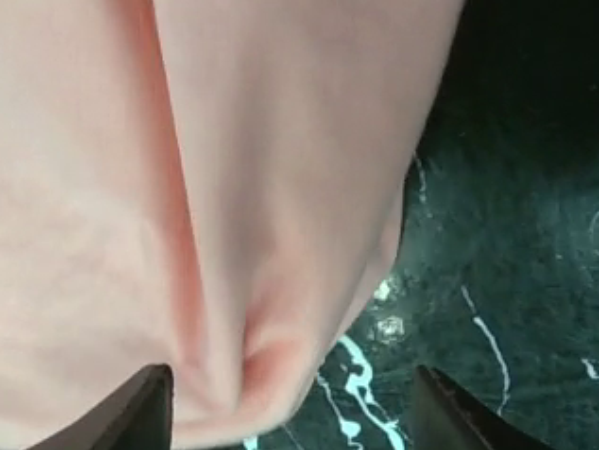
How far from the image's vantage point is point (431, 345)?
0.709ft

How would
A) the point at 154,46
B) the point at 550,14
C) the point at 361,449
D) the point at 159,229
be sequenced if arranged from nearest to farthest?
the point at 550,14
the point at 154,46
the point at 159,229
the point at 361,449

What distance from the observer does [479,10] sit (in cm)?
17.4

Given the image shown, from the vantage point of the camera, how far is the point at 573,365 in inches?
8.00

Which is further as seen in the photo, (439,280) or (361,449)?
(361,449)

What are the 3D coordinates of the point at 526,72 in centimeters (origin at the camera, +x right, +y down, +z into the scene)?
(5.3, -3.5, 17.6)

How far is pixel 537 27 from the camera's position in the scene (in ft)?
0.562

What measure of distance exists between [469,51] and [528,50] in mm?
13

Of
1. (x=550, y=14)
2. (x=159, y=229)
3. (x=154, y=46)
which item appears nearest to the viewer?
(x=550, y=14)

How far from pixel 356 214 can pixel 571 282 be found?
0.195ft

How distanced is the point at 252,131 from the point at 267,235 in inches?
1.19

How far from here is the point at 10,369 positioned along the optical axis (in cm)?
27.6

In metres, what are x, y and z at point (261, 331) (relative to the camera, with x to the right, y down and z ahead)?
(-0.011, 0.032, 0.220)

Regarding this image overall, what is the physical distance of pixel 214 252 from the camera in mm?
209

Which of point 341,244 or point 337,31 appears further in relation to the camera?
point 341,244

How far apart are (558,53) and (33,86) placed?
0.466ft

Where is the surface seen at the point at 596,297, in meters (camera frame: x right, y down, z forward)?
(0.078, 0.019, 0.193)

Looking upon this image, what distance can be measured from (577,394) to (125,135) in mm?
147

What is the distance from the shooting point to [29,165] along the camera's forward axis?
229 millimetres

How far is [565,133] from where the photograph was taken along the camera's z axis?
0.179m

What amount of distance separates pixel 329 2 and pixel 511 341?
104mm

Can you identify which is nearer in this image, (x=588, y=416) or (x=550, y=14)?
(x=550, y=14)

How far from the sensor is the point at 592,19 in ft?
0.547
